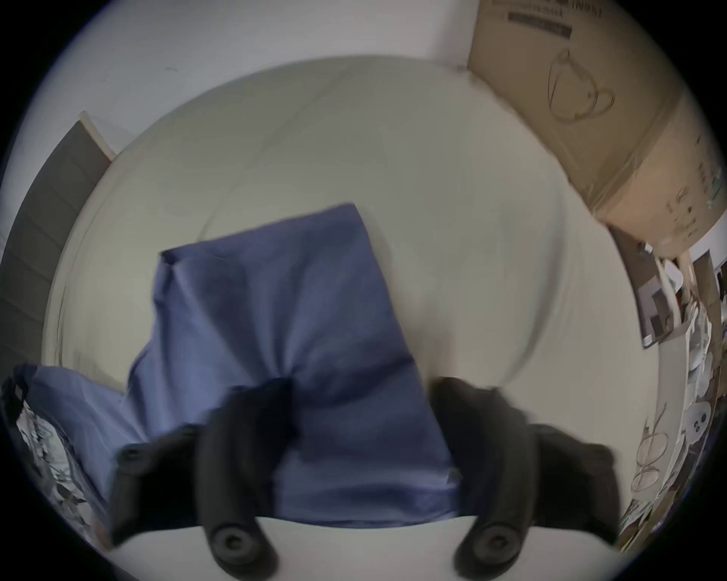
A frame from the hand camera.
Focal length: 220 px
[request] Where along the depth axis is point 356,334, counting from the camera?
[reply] about 110 millimeters
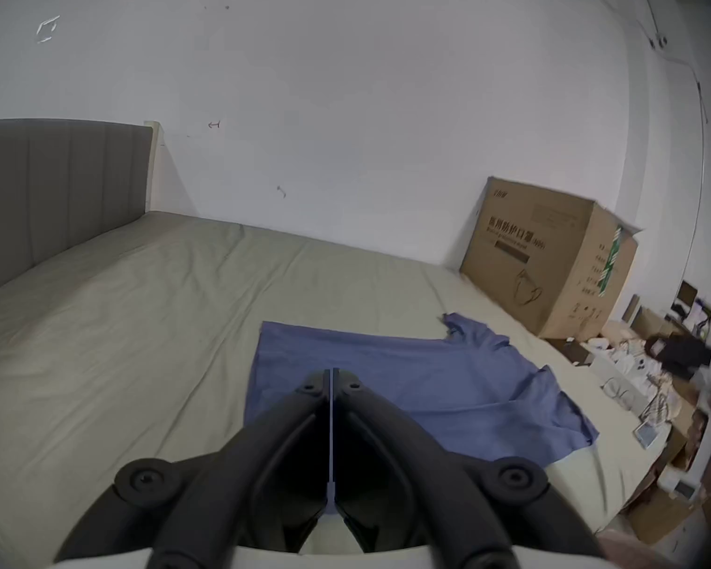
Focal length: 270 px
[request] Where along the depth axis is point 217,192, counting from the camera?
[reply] about 952 millimeters
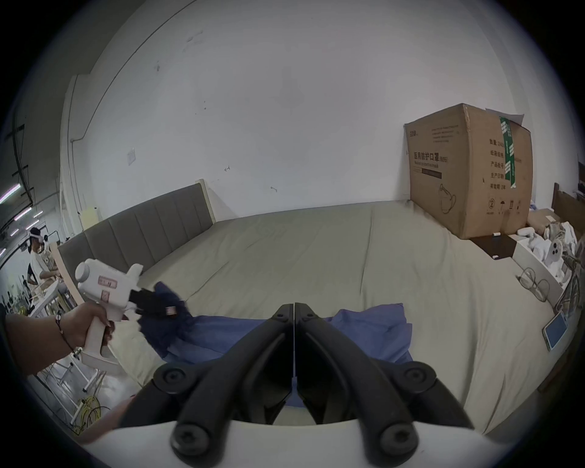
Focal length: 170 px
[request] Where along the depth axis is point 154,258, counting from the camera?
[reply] about 792 millimeters
